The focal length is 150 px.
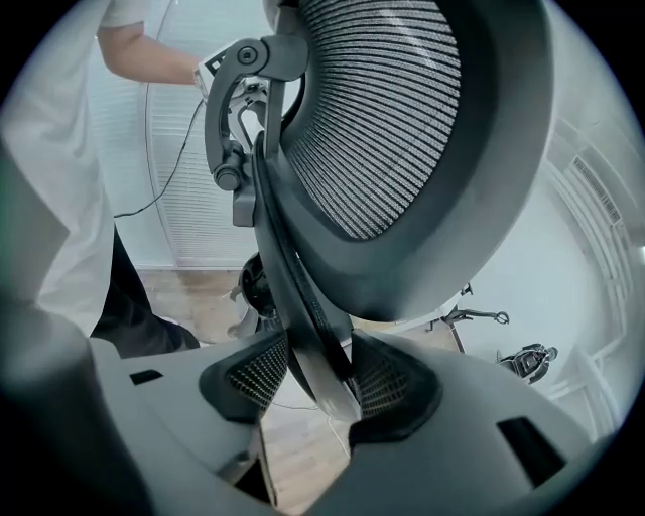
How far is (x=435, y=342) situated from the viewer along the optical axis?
5.918ft

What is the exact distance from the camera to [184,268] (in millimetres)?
859

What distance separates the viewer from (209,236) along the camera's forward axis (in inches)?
30.55

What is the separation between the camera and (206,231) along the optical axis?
735 millimetres

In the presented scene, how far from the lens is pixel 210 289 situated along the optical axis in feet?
3.016

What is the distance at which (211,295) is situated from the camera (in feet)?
2.960

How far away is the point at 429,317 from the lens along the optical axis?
0.934 m
